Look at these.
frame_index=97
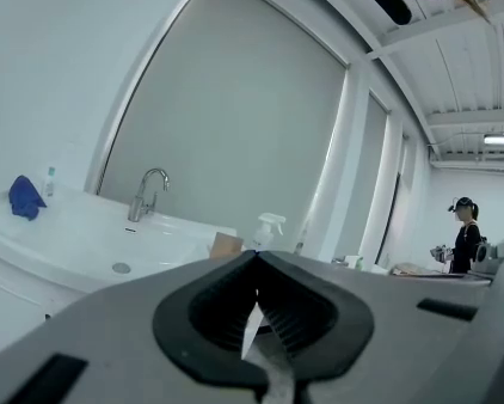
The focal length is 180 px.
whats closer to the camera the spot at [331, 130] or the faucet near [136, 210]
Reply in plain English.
The faucet near [136, 210] is the nearer one.

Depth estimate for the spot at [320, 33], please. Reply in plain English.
Somewhere near 1.21 metres.

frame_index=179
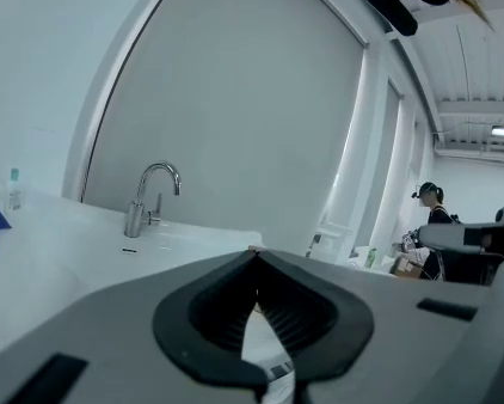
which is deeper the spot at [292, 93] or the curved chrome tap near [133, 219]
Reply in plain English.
I think the spot at [292, 93].

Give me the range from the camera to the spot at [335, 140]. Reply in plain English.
Its depth is about 1.26 metres.

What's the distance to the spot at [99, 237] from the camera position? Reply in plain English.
That's 0.46 metres.

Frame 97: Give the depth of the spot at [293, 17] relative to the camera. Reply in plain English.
Roughly 1.07 metres.

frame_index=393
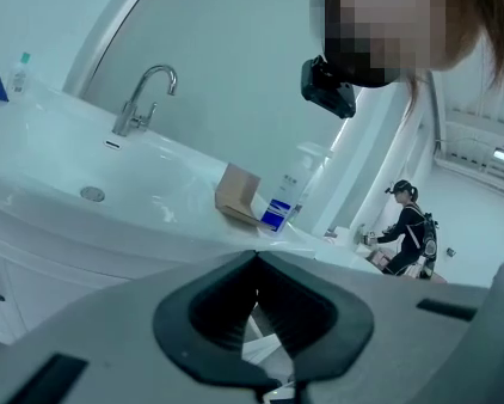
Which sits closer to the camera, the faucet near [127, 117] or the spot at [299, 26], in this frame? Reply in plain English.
That would be the faucet near [127, 117].

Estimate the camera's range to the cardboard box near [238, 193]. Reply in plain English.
Roughly 0.56 metres from the viewpoint.

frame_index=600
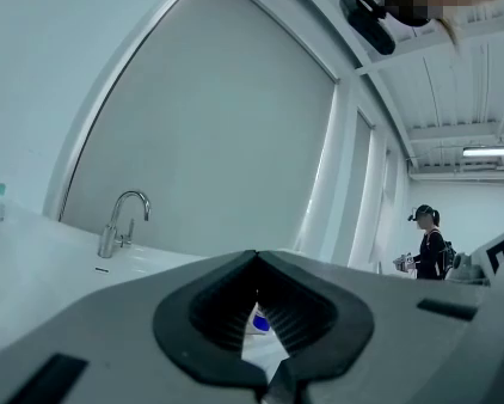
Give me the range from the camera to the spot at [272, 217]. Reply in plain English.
Close to 1.29 metres.

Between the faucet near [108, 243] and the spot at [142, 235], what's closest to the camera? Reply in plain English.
I'd say the faucet near [108, 243].

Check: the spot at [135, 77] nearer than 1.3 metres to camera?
Yep

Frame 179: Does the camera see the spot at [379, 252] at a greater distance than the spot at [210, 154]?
Yep

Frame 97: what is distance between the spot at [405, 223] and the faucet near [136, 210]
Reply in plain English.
~3.47 metres

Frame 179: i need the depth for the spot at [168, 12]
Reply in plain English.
Close to 0.50 metres.

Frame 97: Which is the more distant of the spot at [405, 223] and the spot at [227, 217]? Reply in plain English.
That would be the spot at [405, 223].

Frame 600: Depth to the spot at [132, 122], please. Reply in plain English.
0.68 metres or so.

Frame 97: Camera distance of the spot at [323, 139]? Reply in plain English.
Roughly 1.50 metres.

